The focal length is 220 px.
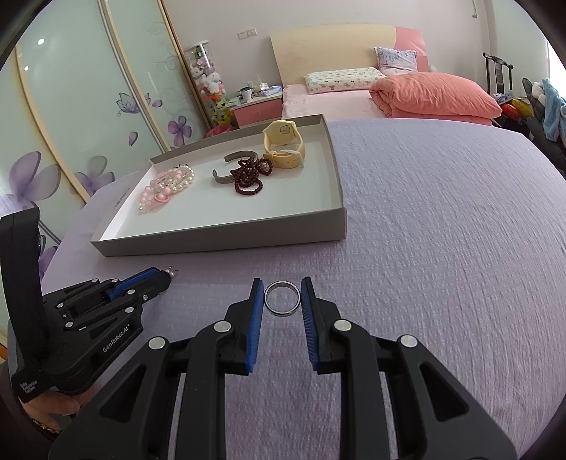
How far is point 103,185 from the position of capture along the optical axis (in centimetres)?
89.2

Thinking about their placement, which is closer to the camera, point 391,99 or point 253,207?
point 253,207

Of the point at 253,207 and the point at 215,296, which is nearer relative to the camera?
the point at 215,296

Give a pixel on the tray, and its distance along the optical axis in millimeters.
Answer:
(219, 237), 177 millimeters

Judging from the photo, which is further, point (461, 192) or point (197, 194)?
point (197, 194)

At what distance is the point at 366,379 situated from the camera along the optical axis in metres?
0.050

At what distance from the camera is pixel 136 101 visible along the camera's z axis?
1.078m

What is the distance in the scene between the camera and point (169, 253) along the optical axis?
0.206 metres

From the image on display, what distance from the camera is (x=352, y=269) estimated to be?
0.505ft

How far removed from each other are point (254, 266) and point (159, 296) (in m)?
0.100

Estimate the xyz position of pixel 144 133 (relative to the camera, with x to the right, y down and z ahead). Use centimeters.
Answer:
(-97.5, -67.7, 120.8)

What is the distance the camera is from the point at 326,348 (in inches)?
2.74

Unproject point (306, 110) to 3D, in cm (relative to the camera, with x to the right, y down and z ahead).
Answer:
(15.0, -74.4, 121.0)

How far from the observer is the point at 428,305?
0.389 feet

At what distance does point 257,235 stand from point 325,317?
0.099 m

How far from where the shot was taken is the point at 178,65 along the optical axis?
1.482 m

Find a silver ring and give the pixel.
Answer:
(282,299)

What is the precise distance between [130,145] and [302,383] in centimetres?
154.6

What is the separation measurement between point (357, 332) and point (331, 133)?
30.0 centimetres
